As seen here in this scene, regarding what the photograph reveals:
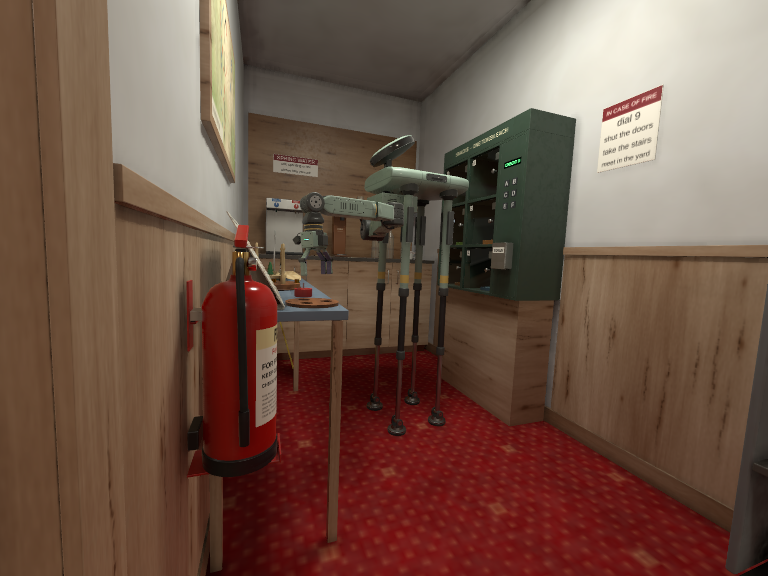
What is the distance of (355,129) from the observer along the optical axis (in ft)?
10.732

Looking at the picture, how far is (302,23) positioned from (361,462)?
2800 mm

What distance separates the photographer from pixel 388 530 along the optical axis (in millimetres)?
1113

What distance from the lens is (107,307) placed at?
13.18 inches

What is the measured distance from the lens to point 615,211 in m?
1.560

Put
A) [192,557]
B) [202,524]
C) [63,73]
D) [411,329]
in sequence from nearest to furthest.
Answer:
[63,73], [192,557], [202,524], [411,329]

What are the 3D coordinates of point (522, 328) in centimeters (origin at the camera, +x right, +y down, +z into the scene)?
(74.4, 21.8, 180.4)

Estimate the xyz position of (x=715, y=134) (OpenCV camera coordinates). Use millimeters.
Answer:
(1201, -556, 1217)

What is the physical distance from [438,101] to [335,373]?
2995 millimetres

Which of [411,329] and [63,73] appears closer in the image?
[63,73]

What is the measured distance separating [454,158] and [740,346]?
175.6cm

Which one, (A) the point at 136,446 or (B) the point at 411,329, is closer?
(A) the point at 136,446

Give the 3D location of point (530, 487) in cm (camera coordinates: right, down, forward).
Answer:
(59.1, 80.4, 135.4)

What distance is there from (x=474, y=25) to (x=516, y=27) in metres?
0.291

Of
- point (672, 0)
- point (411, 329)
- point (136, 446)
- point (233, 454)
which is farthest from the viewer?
point (411, 329)

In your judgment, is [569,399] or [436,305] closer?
[569,399]

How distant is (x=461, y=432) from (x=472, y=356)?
542 mm

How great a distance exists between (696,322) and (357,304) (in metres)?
2.172

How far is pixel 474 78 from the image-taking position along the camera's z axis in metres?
2.605

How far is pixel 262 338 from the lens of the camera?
674 mm

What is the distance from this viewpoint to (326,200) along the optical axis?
1156mm

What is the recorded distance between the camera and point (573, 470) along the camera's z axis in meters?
1.477

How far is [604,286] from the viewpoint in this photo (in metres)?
1.598
